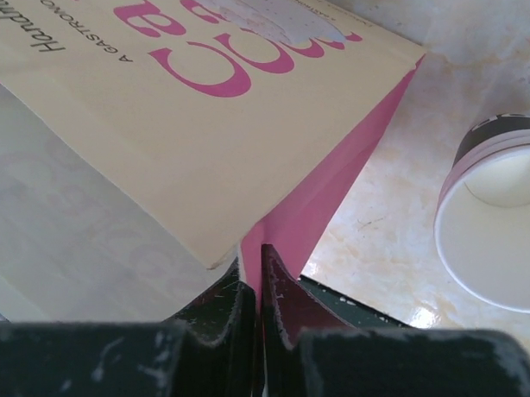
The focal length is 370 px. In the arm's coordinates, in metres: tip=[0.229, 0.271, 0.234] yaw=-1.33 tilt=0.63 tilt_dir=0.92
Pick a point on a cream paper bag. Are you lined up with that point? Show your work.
Cream paper bag: at (218, 97)
Going straight down, the gripper lands at: (363, 134)
Gap right in the image ≈ -0.030 m
Gap up in the image ≈ 0.055 m
Image right, in the arm's axes = (cos(yaw), sin(yaw)) = (cos(-1.33), sin(-1.33)) = (0.238, -0.971)
Image up, in the arm's axes = (-sin(yaw), cos(yaw)) = (0.971, 0.238)
Move = gap right · image right + gap up · image up = -0.030 · (0.238, -0.971) + 0.055 · (0.971, 0.238) = (0.046, 0.042) m
Goal = tip + move = (0.229, 0.271) + (0.046, 0.042) = (0.275, 0.313) m
Distance to move = √(0.046² + 0.042²) = 0.062 m
Lined up (within 0.02 m)? 0.062 ≥ 0.02, so no
